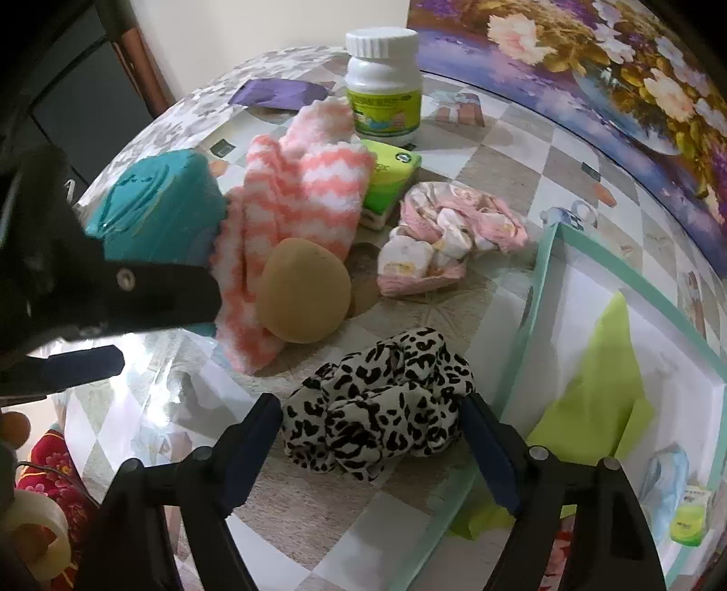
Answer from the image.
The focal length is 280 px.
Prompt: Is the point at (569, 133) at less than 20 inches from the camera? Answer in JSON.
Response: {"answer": true}

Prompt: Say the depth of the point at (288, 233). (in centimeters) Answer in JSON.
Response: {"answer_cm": 14.5}

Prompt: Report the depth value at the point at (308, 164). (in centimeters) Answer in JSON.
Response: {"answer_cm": 15.3}

